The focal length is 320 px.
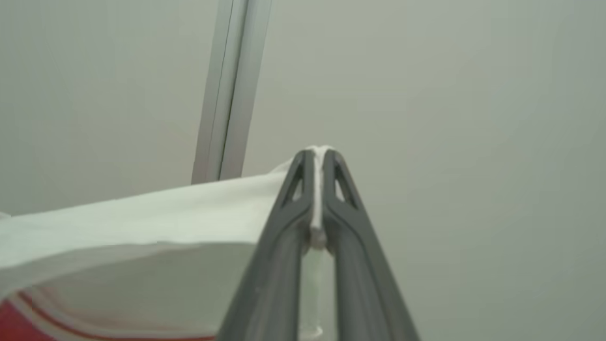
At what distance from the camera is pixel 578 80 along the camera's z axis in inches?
15.85

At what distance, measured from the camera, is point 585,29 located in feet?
1.282

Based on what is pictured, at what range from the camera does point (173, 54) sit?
440 mm

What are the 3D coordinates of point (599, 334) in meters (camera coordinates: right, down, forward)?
(0.438, 0.246, 0.447)

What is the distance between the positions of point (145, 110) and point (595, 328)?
0.727 m

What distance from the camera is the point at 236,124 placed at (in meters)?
0.449

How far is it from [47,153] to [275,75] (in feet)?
1.147

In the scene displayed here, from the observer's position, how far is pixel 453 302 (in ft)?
1.501

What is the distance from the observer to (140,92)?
1.481 feet

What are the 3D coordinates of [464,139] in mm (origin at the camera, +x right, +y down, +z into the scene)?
(224, -43, 427)

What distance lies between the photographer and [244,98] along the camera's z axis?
17.44 inches

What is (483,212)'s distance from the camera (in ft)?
1.436

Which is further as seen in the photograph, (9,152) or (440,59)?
(9,152)

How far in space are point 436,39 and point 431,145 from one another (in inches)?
5.74

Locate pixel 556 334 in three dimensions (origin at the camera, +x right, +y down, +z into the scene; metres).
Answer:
(0.371, 0.242, 0.452)

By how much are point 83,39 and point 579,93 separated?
0.701 m

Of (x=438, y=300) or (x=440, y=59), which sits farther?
(x=438, y=300)

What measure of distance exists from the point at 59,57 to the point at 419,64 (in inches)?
20.01

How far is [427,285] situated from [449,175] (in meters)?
0.161

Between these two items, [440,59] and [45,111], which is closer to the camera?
[440,59]

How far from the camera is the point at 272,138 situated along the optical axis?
1.467 ft
